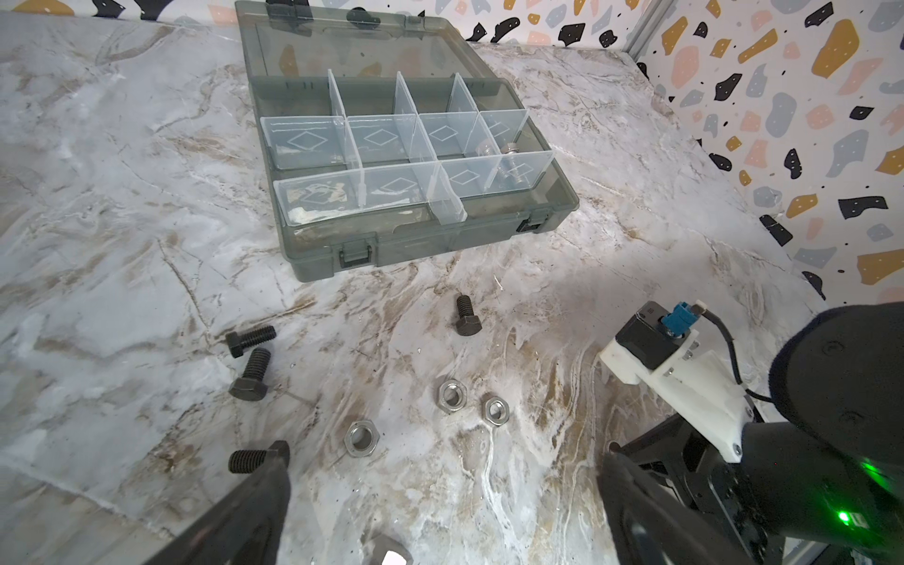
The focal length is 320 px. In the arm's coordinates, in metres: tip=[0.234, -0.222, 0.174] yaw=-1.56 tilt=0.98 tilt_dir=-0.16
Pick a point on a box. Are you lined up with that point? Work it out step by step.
Box: at (430, 245)
Spot straight below the gripper: (390, 473)
Offset right in the image ~ 0.020 m
Offset up in the image ~ 0.178 m
Image right, in the arm's axes = (cos(yaw), sin(yaw)) = (cos(-1.56), sin(-1.56)) = (0.011, -1.000)
Image up, in the arm's axes = (-sin(yaw), cos(yaw)) = (1.000, 0.011)
Move = offset right * image right + offset up * image up = 0.020 * (0.011, -1.000) + 0.178 * (1.000, 0.011) = (0.178, -0.018) m
Target = tip + move = (0.234, -0.222) + (0.178, -0.018) = (0.412, -0.240) m
Length of the move = sqrt(0.178**2 + (-0.018)**2) = 0.179 m
Lined up (within 0.02 m)? 0.179 >= 0.02, so no
